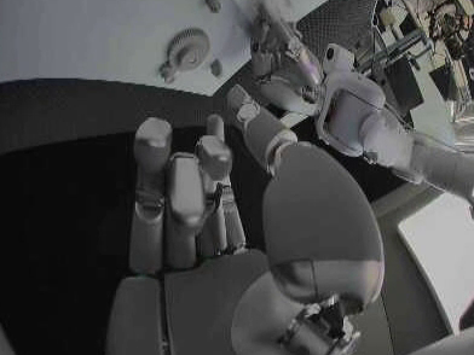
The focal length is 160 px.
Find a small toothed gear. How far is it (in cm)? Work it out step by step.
Pixel: (188, 50)
Endpoints: (174, 37), (192, 70)
Size in pixels = √((192 - 174)² + (70 - 37)²) = 38 px
Real size ≈ 4.5 cm
Distance from the camera = focal length × real size / size in pixels = 160 × 4.5 / 38 = 18.9 cm
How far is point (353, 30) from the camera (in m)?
0.393
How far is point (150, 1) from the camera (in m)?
0.115
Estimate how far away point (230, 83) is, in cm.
37.5
